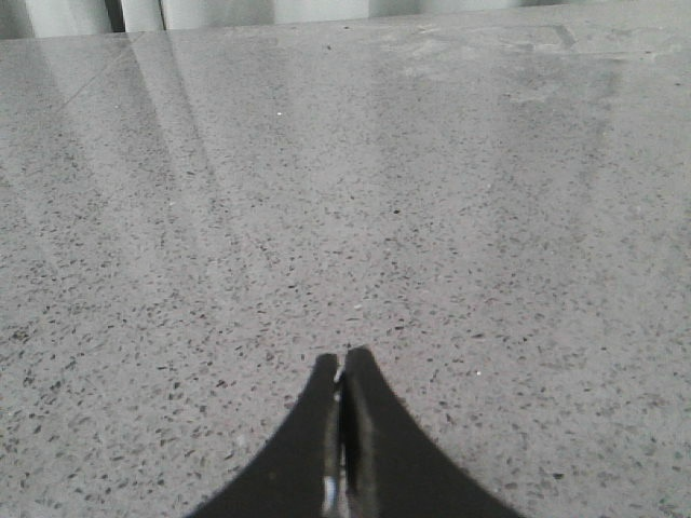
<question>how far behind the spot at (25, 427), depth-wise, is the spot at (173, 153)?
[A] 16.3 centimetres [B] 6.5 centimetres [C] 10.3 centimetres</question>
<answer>A</answer>
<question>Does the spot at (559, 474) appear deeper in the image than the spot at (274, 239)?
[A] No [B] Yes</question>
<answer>A</answer>
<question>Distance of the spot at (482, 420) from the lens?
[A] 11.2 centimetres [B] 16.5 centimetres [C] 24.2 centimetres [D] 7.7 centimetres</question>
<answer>B</answer>
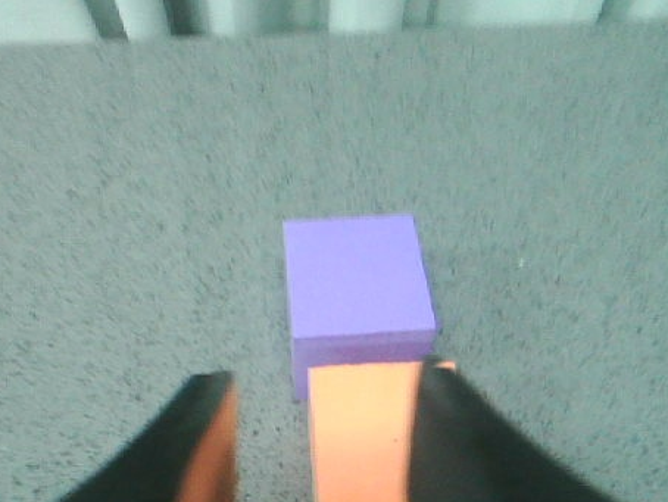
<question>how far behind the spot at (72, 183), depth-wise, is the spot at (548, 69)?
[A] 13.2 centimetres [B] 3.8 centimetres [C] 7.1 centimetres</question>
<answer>C</answer>
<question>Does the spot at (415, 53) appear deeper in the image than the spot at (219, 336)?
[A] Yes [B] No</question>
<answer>A</answer>
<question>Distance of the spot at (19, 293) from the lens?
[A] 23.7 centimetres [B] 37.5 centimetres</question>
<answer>B</answer>
